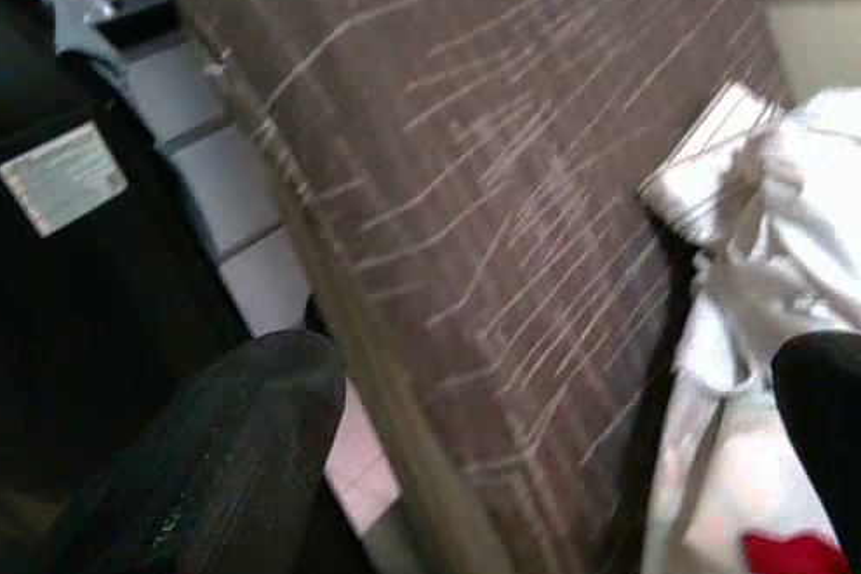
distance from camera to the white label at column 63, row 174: 43.6 cm.
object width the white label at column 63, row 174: 6.3 cm.
